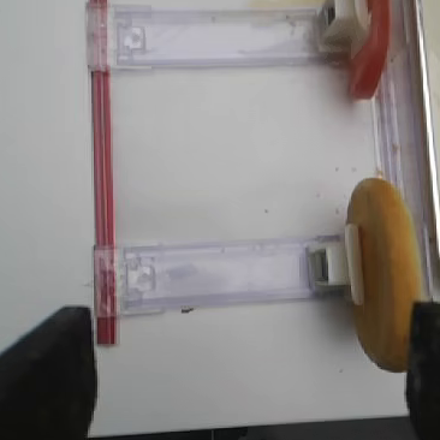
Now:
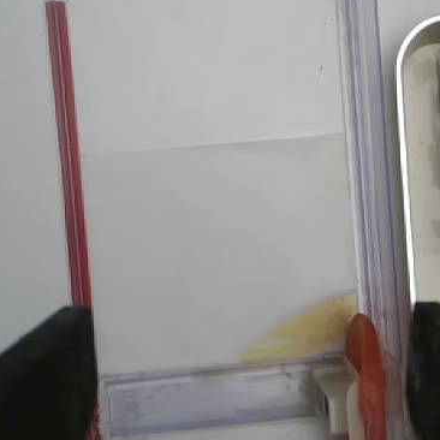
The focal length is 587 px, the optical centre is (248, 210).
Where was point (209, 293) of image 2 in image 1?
out of view
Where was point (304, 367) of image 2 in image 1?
[308, 18]
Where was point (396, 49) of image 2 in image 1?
out of view
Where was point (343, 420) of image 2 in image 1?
[347, 5]
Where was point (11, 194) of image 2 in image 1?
out of view
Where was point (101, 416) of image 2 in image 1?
[109, 49]
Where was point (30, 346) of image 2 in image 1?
on the gripper
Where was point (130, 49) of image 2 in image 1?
out of view
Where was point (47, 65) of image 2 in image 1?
out of view
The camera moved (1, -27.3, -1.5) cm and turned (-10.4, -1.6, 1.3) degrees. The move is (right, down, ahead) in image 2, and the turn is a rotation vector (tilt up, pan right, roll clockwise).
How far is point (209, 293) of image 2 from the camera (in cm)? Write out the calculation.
Match in image 1: out of view, so can't triangulate
Estimated depth ≈ 34.0 cm
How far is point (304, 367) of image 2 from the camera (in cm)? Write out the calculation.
Match in image 1: (308, 18)
Lens distortion: small
Corrected for the turn = (308, 18) rotated by (10.4, 1.6, -1.3) degrees = (324, -111)
Disparity in y = -111 − 367 = -478 px
Pixels from centre = -111 − 210 = -321 px
Depth = (focal length × move down − pixels from centre × move ahead) ÷ disparity = (587 × (-27.3) − (-321) × (-1.5)) ÷ (-478) = (-16025.1 − 481.5) ÷ (-478) = -16506.6 ÷ (-478) = 34.5 cm
